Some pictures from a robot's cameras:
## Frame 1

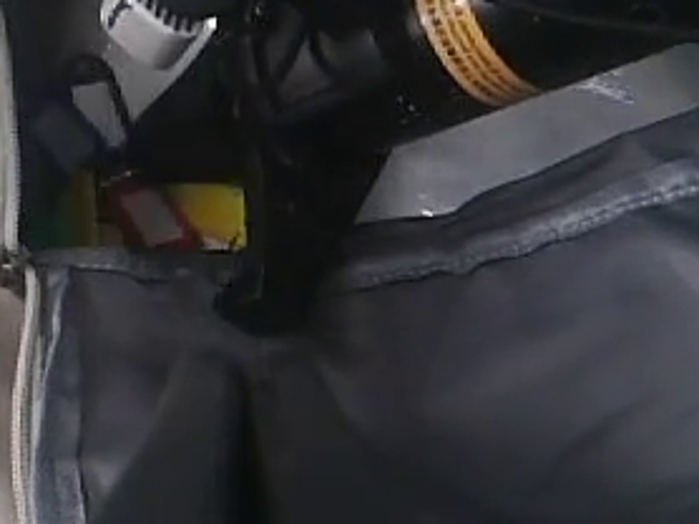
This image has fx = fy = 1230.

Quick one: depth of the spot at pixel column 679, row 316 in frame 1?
Approximately 35.8 cm.
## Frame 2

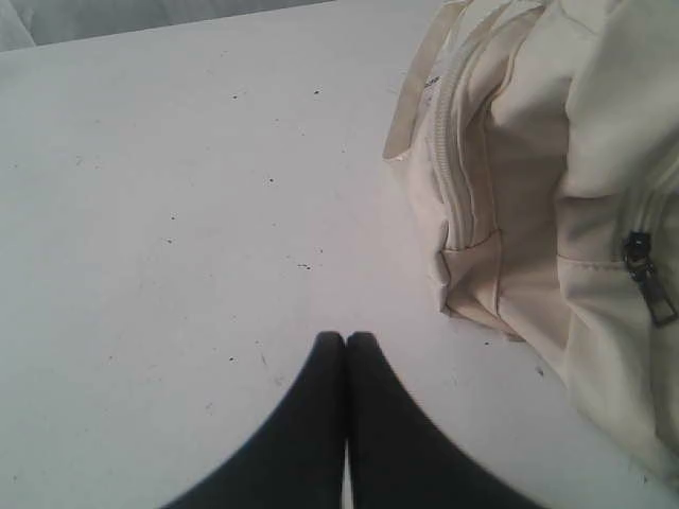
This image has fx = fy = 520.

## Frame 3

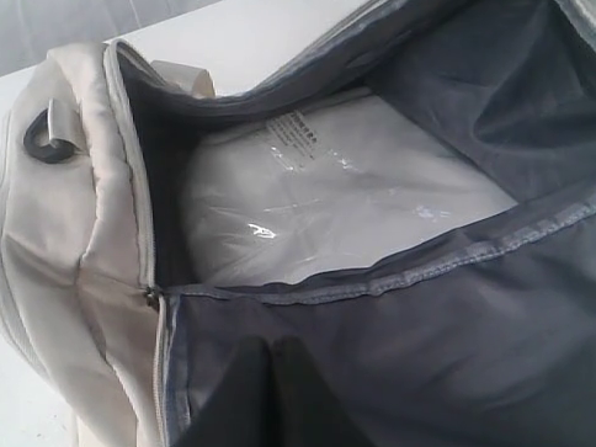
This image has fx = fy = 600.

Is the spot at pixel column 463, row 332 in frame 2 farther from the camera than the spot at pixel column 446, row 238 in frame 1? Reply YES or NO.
NO.
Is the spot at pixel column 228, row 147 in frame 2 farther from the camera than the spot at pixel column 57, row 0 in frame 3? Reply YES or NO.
NO.
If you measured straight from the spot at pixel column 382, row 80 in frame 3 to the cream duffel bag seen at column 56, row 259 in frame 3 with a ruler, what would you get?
Approximately 29.2 cm.
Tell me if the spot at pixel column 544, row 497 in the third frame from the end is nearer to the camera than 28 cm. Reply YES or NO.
NO.
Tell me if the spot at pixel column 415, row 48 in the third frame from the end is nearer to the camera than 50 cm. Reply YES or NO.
YES.
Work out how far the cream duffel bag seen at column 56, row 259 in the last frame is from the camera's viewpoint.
Approximately 31.3 cm.
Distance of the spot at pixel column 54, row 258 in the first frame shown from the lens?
Approximately 34.3 cm.
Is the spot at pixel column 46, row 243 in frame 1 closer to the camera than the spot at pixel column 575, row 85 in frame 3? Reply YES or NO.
YES.
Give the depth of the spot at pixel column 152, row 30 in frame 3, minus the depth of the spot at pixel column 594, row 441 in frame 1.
45.8 cm.
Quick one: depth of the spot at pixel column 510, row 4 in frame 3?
Approximately 43.8 cm.
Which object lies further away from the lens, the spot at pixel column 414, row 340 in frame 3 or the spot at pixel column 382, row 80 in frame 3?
The spot at pixel column 382, row 80 in frame 3.
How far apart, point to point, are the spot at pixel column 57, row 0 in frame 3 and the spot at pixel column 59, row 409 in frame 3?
Approximately 59.4 cm.
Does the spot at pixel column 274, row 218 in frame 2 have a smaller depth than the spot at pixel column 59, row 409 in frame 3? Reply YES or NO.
YES.
